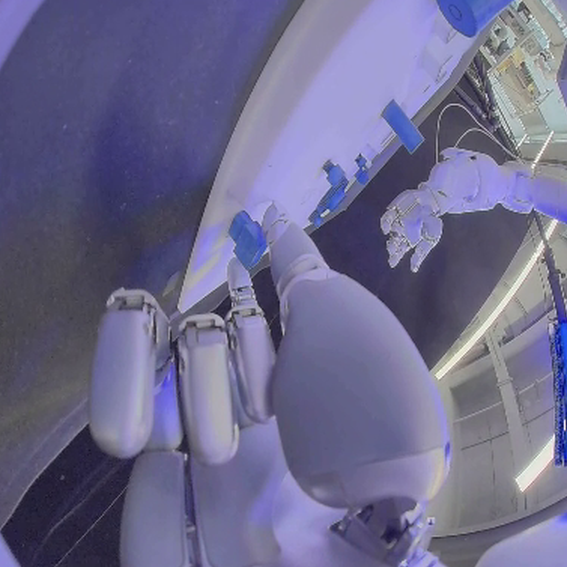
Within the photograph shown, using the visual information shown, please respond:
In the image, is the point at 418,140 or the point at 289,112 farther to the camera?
the point at 418,140

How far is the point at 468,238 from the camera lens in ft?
2.98

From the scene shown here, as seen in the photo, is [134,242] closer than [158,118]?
No

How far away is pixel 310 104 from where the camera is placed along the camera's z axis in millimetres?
68

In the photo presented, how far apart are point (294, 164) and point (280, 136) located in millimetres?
31

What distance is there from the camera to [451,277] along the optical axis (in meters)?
0.97

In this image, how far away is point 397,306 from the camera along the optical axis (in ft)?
3.50

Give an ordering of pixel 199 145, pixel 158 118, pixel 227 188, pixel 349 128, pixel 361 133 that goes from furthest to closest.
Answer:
pixel 361 133, pixel 349 128, pixel 227 188, pixel 199 145, pixel 158 118

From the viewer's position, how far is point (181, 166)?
0.07 m

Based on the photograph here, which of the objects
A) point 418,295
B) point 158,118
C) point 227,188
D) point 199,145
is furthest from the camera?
point 418,295

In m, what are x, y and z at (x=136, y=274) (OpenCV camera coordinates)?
(-0.075, -0.005, 0.088)

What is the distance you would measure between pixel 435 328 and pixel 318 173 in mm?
1331

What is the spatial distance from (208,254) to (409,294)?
3.966 ft

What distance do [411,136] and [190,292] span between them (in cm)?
20.1

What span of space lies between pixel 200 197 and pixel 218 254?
0.06 metres

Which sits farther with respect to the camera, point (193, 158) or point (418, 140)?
point (418, 140)

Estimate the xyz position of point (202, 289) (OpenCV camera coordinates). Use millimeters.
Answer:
(-73, 4, 174)

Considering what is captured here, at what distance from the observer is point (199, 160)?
0.238 ft

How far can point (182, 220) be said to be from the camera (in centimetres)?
9.2

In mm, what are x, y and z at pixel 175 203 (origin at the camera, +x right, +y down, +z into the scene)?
(-47, -28, 79)

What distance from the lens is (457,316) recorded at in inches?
39.38

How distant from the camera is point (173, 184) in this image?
7.1 cm
